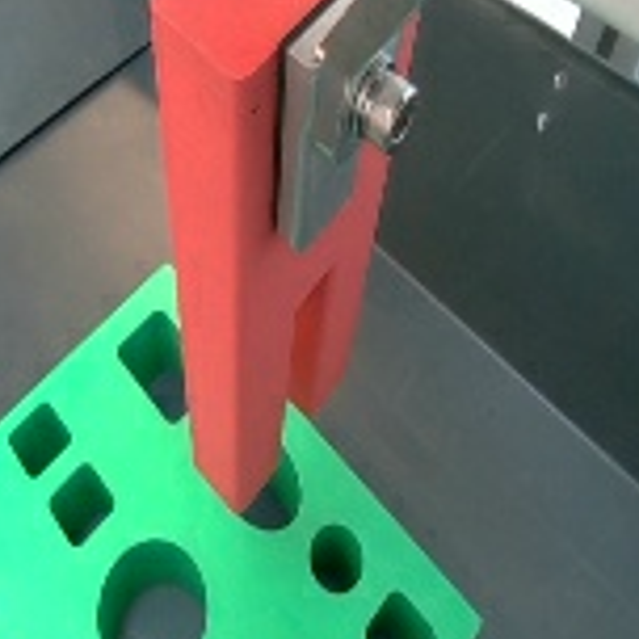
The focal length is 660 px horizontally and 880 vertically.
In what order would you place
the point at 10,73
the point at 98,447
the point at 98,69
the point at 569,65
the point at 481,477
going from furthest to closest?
the point at 98,69, the point at 10,73, the point at 481,477, the point at 569,65, the point at 98,447

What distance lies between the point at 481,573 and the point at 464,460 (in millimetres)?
53

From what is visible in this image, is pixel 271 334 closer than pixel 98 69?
Yes

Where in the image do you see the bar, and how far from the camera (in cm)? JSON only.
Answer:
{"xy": [237, 245], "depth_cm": 13.5}

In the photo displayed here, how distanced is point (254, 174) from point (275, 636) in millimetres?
230

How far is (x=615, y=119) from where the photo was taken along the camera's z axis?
0.366 metres

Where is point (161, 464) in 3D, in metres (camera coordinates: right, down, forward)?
(-0.084, 0.058, 0.342)

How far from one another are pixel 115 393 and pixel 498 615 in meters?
0.230

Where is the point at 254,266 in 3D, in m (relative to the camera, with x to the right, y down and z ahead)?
(-0.015, -0.009, 0.146)

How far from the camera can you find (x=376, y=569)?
330 mm

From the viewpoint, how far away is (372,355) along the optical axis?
17.55 inches

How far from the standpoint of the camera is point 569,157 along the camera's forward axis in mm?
386

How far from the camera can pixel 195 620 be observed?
0.355 metres

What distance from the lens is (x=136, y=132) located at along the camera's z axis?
1.705 feet

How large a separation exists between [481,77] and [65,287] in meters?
0.293

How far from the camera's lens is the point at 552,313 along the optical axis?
1.387ft

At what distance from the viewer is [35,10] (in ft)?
1.652

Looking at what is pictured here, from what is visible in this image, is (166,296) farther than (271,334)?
Yes
